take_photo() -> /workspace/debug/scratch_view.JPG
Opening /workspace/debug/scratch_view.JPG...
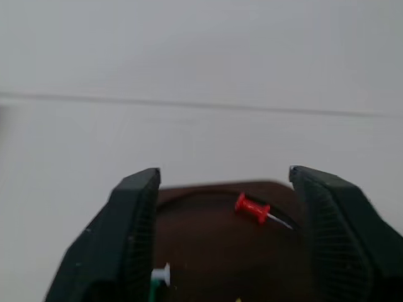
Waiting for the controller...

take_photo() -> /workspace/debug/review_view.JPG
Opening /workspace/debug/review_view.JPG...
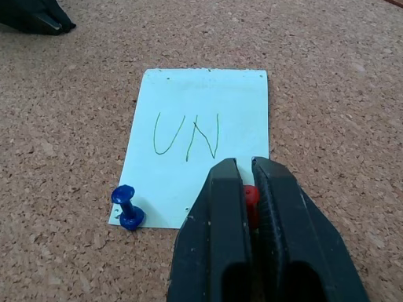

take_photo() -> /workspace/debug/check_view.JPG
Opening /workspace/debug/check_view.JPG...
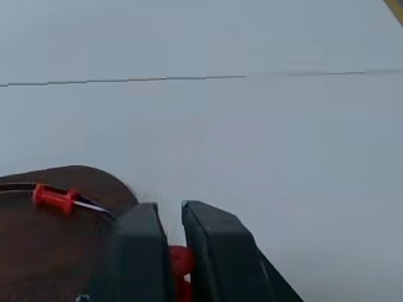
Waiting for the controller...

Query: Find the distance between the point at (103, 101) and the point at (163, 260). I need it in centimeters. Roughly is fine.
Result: approximately 16cm
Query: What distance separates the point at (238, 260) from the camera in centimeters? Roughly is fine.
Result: approximately 7cm
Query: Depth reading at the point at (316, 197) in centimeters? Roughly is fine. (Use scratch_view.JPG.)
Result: approximately 8cm
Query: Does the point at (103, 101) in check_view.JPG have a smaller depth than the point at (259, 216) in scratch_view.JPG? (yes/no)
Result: no
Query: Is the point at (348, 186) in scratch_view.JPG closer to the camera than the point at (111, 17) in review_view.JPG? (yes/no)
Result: yes
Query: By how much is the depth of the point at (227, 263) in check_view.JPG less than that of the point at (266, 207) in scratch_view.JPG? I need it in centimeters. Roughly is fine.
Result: 7cm
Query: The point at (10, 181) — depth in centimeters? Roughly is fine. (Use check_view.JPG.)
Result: approximately 18cm
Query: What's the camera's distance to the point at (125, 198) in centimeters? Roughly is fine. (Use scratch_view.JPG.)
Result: approximately 7cm
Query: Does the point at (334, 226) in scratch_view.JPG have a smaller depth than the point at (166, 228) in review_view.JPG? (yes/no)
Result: yes
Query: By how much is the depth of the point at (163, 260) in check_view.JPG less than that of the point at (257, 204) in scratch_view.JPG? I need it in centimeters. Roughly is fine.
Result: 8cm
